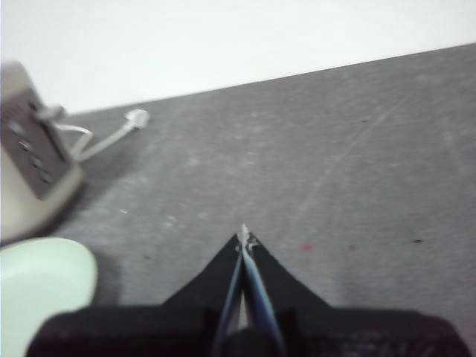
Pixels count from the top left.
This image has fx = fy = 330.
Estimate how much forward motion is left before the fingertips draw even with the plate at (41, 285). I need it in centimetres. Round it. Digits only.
15
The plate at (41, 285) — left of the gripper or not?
yes
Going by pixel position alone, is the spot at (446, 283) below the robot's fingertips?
yes
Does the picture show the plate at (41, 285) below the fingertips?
yes
